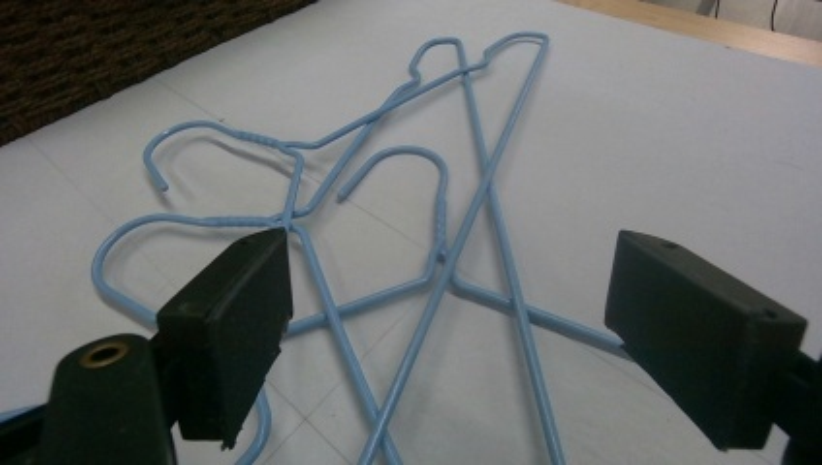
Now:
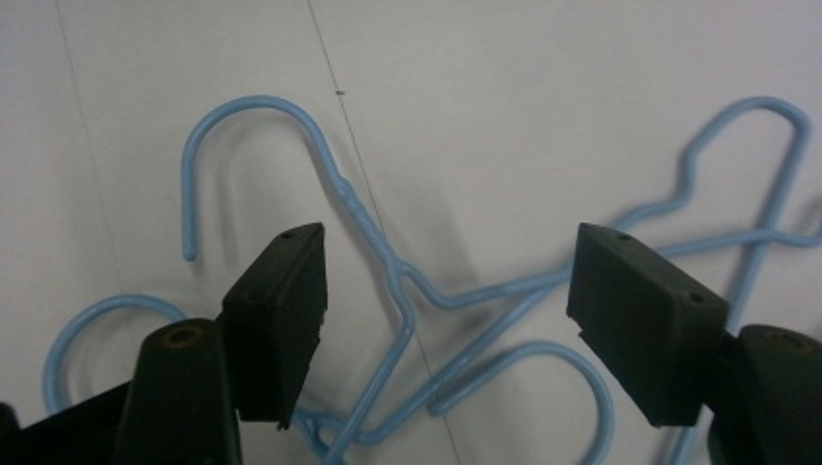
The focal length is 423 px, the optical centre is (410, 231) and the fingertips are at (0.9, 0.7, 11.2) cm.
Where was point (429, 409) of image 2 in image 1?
[336, 199]
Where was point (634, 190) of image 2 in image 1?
[394, 85]
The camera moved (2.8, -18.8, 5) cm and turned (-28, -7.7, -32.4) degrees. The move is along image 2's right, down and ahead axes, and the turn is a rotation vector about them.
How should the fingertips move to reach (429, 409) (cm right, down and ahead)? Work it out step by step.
Match in image 1: (336, 199)
Lens distortion: small
With the camera's turn undone = (336, 199) rotated by (28, 7.7, 32.4) degrees = (482, -50)
Parallax in y = -50 - 409 = -459 px
Pixels from centre = -50 - 231 = -281 px
Depth = (focal length * move down - pixels from centre * move ahead) / parallax = (423 * (-18.8) - (-281) * 5) / (-459) = (-7952.4 - (-1405)) / (-459) = -6547.4 / (-459) = 14.3 cm
Right of the camera = (x - centre x) * depth / focal length = (429 - 410) * 14.3 / 423 = 0.6 cm
Down from the camera = (y - centre y) * depth / focal length = (409 - 231) * 14.3 / 423 = 6.0 cm
From the fingertips = (right, down, depth) - fingertips = (0.6, 6.0, 14.3) - (0.9, 0.7, 11.2) = (-0.3, 5.3, 3.1) cm
Between the fingers? no
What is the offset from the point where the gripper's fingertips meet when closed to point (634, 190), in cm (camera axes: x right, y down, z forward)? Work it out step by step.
Match in image 1: (394, 85)
Lens distortion: small
With the camera's turn undone = (394, 85) rotated by (28, 7.7, 32.4) degrees = (641, -174)
Parallax in y = -174 - 190 = -364 px
Pixels from centre = -174 - 231 = -405 px
Depth = (focal length * move down - pixels from centre * move ahead) / parallax = (423 * (-18.8) - (-405) * 5) / (-364) = (-7952.4 - (-2025)) / (-364) = -5927.4 / (-364) = 16.3 cm
Right of the camera = (x - centre x) * depth / focal length = (634 - 410) * 16.3 / 423 = 8.6 cm
Down from the camera = (y - centre y) * depth / focal length = (190 - 231) * 16.3 / 423 = -1.6 cm
From the fingertips = (right, down, depth) - fingertips = (8.6, -1.6, 16.3) - (0.9, 0.7, 11.2) = (7.7, -2.3, 5.1) cm
Between the fingers? no
